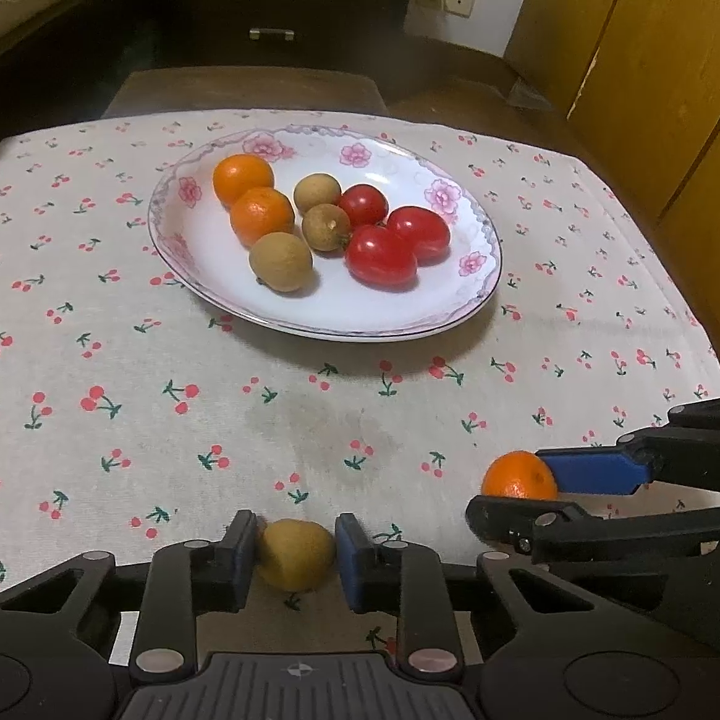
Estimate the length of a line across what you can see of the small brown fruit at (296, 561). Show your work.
Physical size ≈ 2.5 cm
Edge pixels: (294, 593), (299, 519)
Size in the image = sqrt((299 - 294)^2 + (593 - 519)^2) = 74 px
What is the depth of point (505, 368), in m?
0.224
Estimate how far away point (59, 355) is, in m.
0.196
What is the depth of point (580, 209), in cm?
31.5
